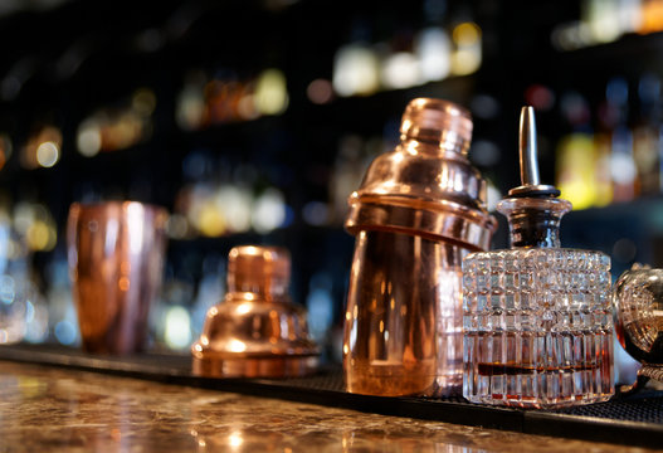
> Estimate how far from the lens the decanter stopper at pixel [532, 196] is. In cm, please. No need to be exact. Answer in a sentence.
Measured from the camera, the decanter stopper at pixel [532, 196] is 61 cm away.
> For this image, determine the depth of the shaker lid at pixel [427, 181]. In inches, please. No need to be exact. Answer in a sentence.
In camera coordinates, the shaker lid at pixel [427, 181] has a depth of 26 in.
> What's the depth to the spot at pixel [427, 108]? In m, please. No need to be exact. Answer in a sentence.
The estimated depth of the spot at pixel [427, 108] from the camera is 0.68 m.
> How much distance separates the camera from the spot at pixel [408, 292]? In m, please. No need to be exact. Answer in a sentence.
The spot at pixel [408, 292] lies at roughly 0.64 m from the camera.
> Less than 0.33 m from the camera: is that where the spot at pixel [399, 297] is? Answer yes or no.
No.
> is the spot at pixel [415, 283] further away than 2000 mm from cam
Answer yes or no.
No.
